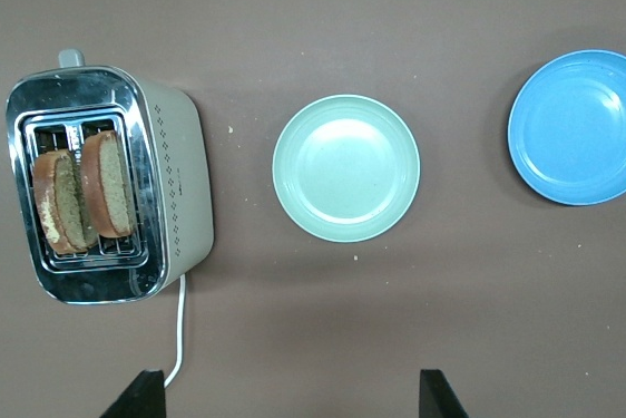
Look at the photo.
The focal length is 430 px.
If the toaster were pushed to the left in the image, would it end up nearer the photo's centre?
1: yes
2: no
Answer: 2
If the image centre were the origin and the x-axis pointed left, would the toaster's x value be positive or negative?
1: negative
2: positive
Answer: 2
